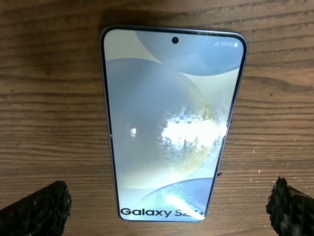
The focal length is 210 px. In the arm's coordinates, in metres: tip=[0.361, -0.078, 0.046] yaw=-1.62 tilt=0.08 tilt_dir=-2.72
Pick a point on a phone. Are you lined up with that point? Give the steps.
Phone: pixel (173, 118)
Where the gripper would land: (169, 133)
Gap right in the image ≈ 0.002 m
Gap up in the image ≈ 0.011 m
Image right, in the arm's axes = (cos(yaw), sin(yaw)) = (cos(-1.62), sin(-1.62)) = (-0.049, -0.999)
Image up, in the arm's axes = (-sin(yaw), cos(yaw)) = (0.999, -0.049)
Move = gap right × image right + gap up × image up = 0.002 × (-0.049, -0.999) + 0.011 × (0.999, -0.049) = (0.011, -0.003) m
Goal = tip + move = (0.361, -0.078) + (0.011, -0.003) = (0.372, -0.081) m
Length of the move = √(0.011² + (-0.003)²) = 0.011 m
Lined up (within 0.02 m)? 0.011 < 0.02, so yes
